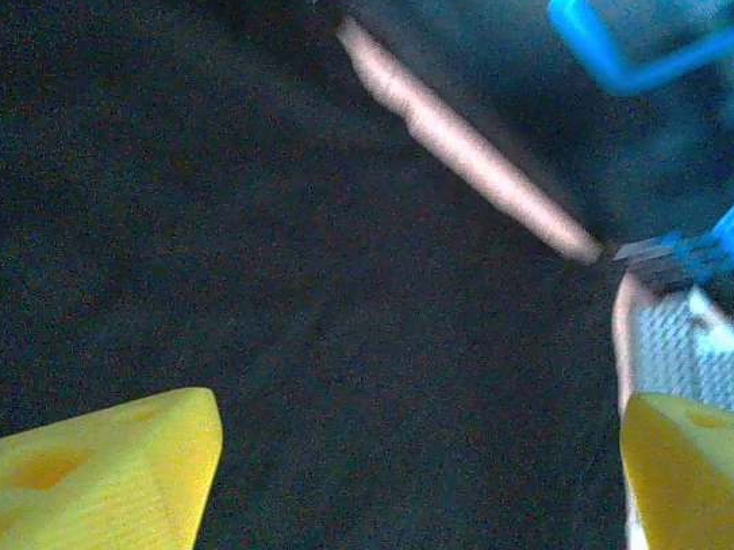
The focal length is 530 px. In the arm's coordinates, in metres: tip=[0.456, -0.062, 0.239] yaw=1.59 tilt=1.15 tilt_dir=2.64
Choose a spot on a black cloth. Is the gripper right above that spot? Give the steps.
Black cloth: pixel (210, 215)
Where the gripper would land: (55, 444)
Error right in the picture ≈ 0.046 m
Error up in the picture ≈ 0.126 m
Picture right, in the arm's axes = (cos(yaw), sin(yaw)) = (cos(1.59), sin(1.59)) = (-0.019, 1.000)
Picture up, in the arm's axes = (-sin(yaw), cos(yaw)) = (-1.000, -0.019)
Move = error right × picture right + error up × picture up = 0.046 × (-0.019, 1.000) + 0.126 × (-1.000, -0.019) = (-0.127, 0.044) m
Target = tip + move = (0.456, -0.062) + (-0.127, 0.044) = (0.329, -0.018) m
Length of the move = √((-0.127)² + 0.044²) = 0.134 m
Lined up (within 0.02 m)? 0.134 ≥ 0.02, so no
